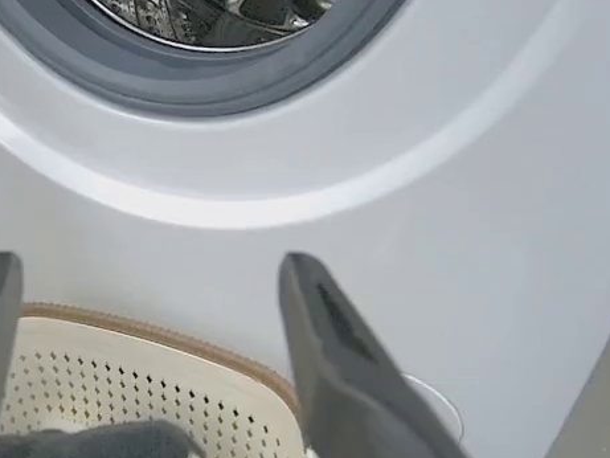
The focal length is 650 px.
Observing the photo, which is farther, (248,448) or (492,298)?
(248,448)

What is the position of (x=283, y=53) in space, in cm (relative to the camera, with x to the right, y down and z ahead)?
(-1.4, -10.6, 40.1)

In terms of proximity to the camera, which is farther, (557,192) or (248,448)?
(248,448)

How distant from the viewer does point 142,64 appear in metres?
0.454

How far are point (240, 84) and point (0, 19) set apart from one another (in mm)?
190

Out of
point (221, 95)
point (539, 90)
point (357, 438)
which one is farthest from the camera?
point (221, 95)

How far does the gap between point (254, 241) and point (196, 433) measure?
0.601 ft

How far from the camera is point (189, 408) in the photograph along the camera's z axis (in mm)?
524

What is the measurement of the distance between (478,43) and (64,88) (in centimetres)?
28.0

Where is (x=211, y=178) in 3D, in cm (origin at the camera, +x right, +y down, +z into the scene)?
(-6.7, -3.7, 46.9)

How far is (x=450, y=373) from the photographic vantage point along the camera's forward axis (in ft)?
1.619

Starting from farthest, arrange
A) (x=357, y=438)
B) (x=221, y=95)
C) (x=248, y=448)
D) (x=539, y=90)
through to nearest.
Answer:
(x=248, y=448), (x=221, y=95), (x=539, y=90), (x=357, y=438)

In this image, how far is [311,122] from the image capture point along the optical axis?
0.423m

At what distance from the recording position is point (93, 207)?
49.6 cm

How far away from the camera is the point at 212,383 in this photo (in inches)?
19.79

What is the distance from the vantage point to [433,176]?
1.324 ft

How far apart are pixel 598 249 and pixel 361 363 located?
13.73 inches

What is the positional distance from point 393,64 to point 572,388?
0.244 meters

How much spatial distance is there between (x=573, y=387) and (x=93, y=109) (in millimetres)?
375

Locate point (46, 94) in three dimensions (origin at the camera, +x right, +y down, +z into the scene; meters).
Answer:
(-0.194, -0.104, 0.468)

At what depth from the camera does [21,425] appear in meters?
0.554

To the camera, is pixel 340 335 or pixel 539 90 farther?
pixel 539 90

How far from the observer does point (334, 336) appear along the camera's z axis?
0.310 ft
